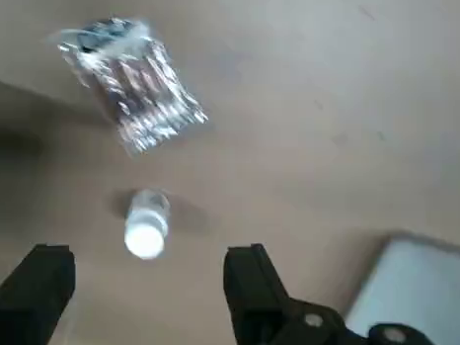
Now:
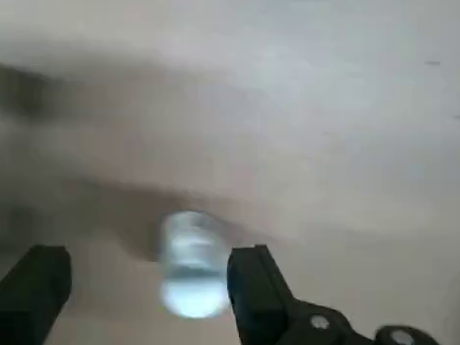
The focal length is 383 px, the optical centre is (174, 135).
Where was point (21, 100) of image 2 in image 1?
[40, 114]
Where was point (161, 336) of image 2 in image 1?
[131, 262]
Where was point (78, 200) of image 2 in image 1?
[77, 177]
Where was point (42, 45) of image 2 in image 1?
[53, 80]
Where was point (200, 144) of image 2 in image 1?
[156, 146]
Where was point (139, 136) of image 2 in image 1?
[116, 139]
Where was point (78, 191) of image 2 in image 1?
[77, 171]
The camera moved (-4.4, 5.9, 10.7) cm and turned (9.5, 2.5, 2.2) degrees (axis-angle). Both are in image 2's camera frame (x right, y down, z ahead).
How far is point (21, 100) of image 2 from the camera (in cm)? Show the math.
In image 1: (40, 114)
Lens distortion: small
Without the rotation = (40, 114) rotated by (-9.5, -2.5, -2.2) degrees = (21, 184)
Shift in y = 184 - 100 = 84 px
Pixels from centre = 184 - 135 = 49 px
Depth = (focal length · move down - pixels from centre · move ahead) / shift = (383 · 5.9 - 49 · 10.7) / 84 = (2259.7 - 524.3) / 84 = 1735.4 / 84 = 20.7 cm
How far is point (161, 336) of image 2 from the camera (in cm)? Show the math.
In image 1: (131, 262)
Lens distortion: small
Without the rotation = (131, 262) rotated by (-9.5, -2.5, -2.2) degrees = (117, 340)
Shift in x = 117 - 161 = -44 px
Pixels from centre = 117 - 174 = -57 px
Depth = (focal length · move right - pixels from centre · move ahead) / shift = (383 · (-4.4) - (-57) · 10.7) / (-44) = (-1685.2 - (-609.9)) / (-44) = -1075.3 / (-44) = 24.4 cm
